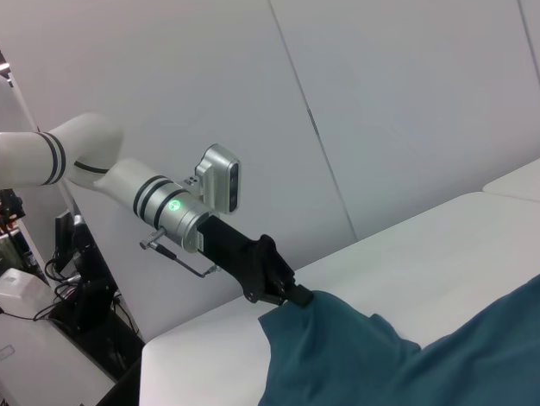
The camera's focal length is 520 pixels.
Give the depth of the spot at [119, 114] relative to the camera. 0.802 m
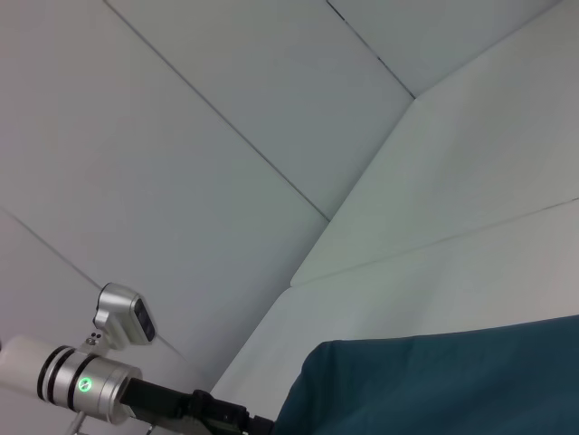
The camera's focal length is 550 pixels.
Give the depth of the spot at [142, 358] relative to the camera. 0.932 m
